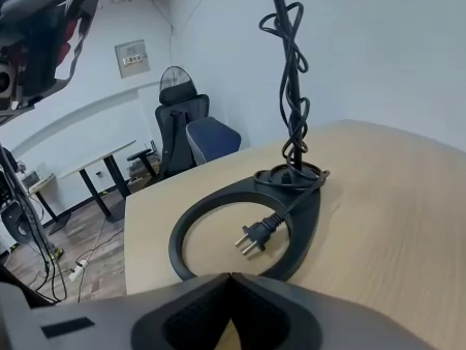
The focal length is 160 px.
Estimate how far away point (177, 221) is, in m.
0.21
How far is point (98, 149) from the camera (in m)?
1.98
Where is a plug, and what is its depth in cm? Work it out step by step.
Location: (259, 232)
Edge pixels: (243, 254), (268, 216)
Span in the image = √((268 - 243)² + (254 - 216)²) = 45 px
Physical span ≈ 4.3 cm
Distance from the camera = focal length · physical span / span in the image = 160 · 4.3 / 45 = 15.3 cm
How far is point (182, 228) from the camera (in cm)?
18.4
